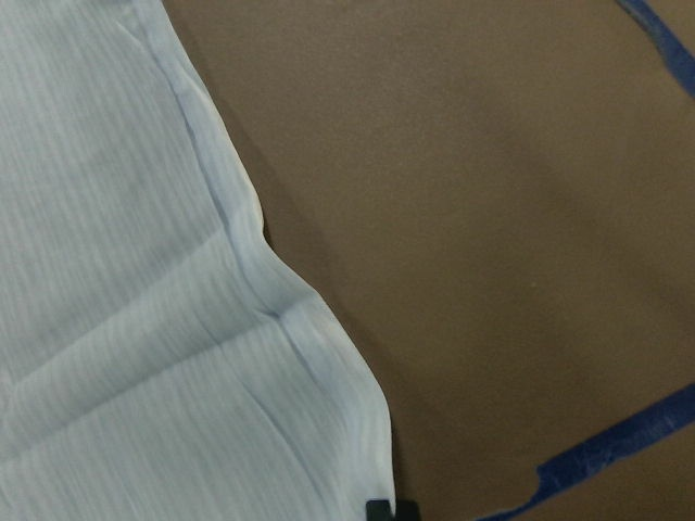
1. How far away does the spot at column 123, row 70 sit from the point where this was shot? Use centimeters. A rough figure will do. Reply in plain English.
The distance between the lens and the spot at column 123, row 70 is 23 centimeters.
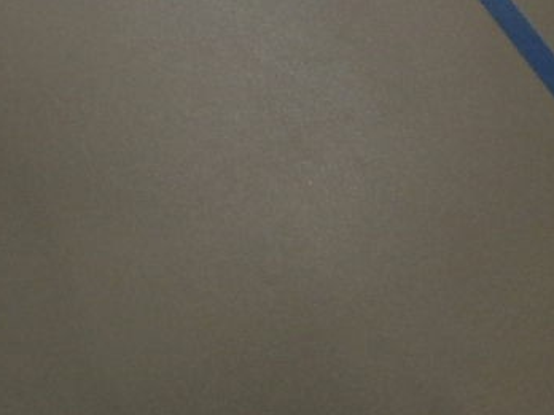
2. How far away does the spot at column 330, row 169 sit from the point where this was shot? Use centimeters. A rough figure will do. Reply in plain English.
The distance between the lens and the spot at column 330, row 169 is 28 centimeters.
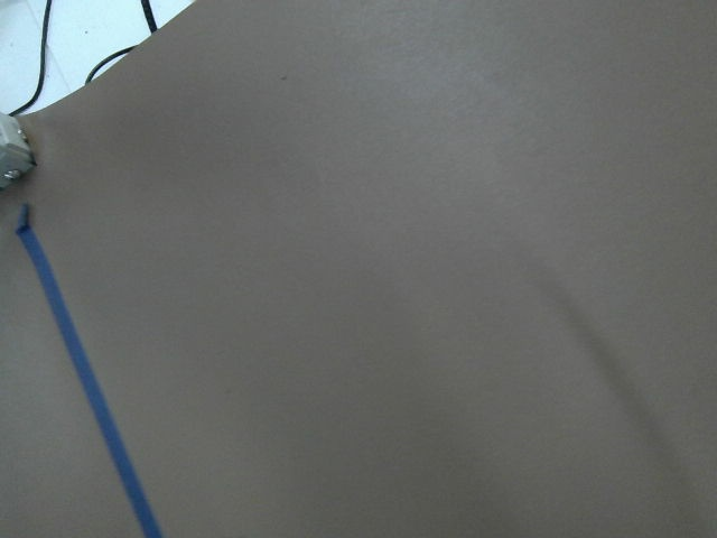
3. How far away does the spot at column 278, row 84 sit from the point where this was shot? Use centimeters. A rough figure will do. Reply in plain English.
The distance between the lens and the spot at column 278, row 84 is 30 centimeters.
